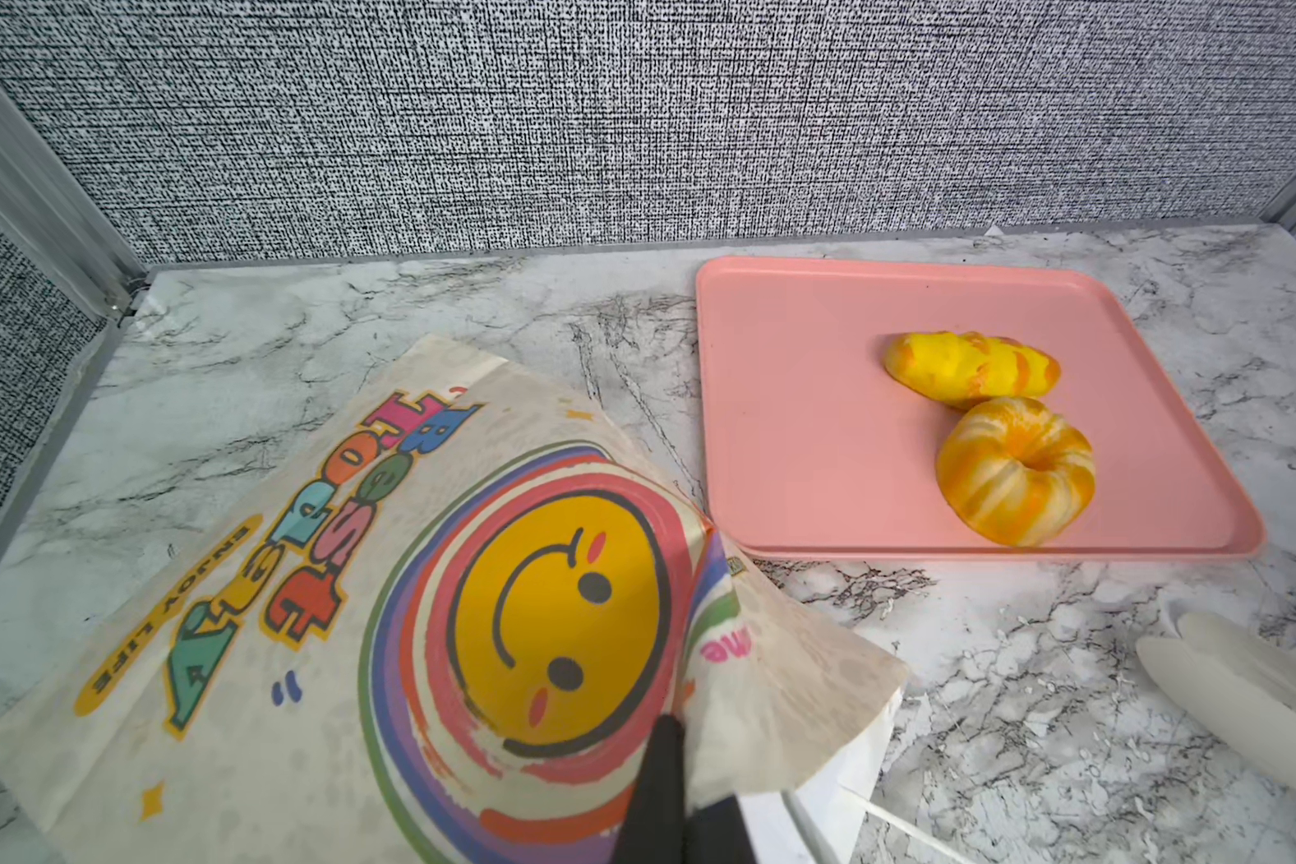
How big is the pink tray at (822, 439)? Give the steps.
Physical size ≈ 39.4 cm
Edges: (702, 407), (1188, 409)
Size in pixels = √((1188 - 702)² + (409 - 407)²) = 486 px
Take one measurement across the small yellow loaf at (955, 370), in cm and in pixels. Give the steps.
Physical size ≈ 12.4 cm
Edges: (887, 370), (1059, 370)
Size in pixels = 1059 - 887 = 172 px
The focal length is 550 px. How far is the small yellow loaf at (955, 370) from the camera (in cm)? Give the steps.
Distance = focal length · physical size / size in pixels = 550 · 12.4 / 172 = 39.7 cm
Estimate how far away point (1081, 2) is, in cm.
44.5
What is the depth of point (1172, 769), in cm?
29.9
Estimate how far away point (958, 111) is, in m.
0.495
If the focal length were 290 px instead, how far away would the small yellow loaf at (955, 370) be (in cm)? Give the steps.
Distance = focal length · physical size / size in pixels = 290 · 12.4 / 172 = 20.9 cm
